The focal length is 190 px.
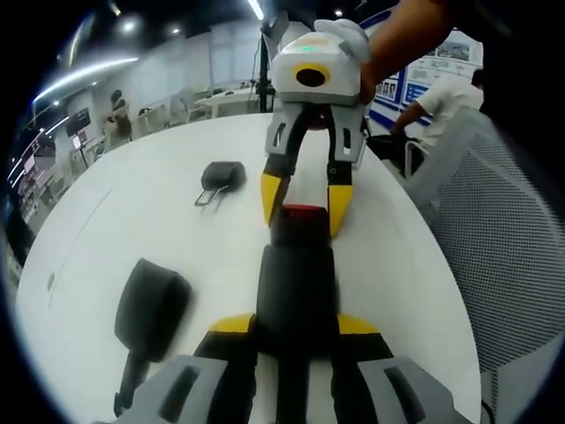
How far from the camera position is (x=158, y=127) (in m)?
2.722

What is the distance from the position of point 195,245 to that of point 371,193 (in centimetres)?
22.3

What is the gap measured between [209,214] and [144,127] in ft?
13.498

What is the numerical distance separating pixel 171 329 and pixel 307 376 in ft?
0.333

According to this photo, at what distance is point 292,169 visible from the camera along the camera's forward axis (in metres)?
0.186

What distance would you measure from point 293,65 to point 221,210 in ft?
0.541

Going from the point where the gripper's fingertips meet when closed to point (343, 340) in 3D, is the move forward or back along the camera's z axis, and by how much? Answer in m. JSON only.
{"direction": "back", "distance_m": 0.040}

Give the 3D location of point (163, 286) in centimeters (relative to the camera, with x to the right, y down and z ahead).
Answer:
(-9.0, 4.3, 10.5)

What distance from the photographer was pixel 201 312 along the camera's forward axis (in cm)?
11.8

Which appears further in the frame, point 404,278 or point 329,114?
point 329,114

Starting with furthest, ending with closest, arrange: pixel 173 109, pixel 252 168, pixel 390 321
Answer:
pixel 173 109
pixel 252 168
pixel 390 321

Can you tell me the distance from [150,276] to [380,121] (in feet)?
7.737

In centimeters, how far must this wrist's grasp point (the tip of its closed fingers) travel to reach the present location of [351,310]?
4.4

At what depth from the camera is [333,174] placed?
6.45 inches

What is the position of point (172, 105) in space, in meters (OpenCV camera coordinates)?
(-2.509, -2.577, 2.769)

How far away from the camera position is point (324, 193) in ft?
0.745

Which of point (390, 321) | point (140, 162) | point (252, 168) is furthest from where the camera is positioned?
point (140, 162)

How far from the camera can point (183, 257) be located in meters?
0.152

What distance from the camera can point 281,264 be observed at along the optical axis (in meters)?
0.122

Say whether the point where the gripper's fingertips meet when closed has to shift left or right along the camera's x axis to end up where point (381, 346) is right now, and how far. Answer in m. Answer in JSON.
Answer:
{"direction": "right", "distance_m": 0.040}

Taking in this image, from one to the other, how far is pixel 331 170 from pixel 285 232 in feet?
0.239

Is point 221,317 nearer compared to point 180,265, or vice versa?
point 221,317

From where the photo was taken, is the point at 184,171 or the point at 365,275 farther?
the point at 184,171

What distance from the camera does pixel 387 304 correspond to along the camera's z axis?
4.96 inches

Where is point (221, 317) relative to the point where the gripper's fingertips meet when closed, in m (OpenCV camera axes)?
(-0.053, 0.008, 0.002)

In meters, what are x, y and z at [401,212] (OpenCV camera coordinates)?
(0.142, -0.018, 0.208)

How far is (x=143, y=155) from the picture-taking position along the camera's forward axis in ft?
1.194
